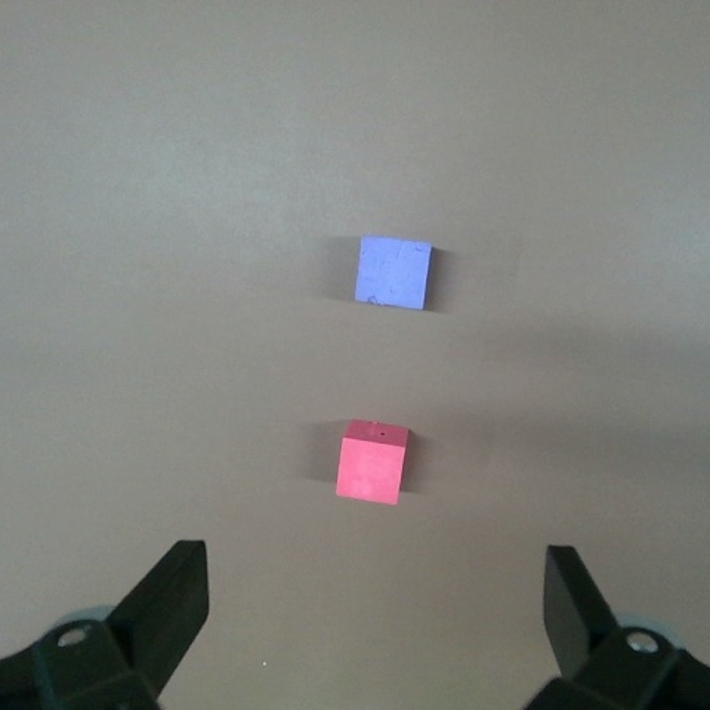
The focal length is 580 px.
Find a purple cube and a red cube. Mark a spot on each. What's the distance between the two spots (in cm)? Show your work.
Purple cube: at (394, 274), depth ≈ 50.7 cm
Red cube: at (373, 462), depth ≈ 54.1 cm
Gap across the image ≈ 17.3 cm
Depth gap = 54.1 - 50.7 = 3.4 cm
Straight-line distance = √(gap across the image² + depth gap²) = √(17.3² + 3.4²) = 17.6 cm
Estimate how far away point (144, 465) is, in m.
0.61
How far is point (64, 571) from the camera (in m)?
0.63
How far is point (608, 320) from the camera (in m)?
0.57
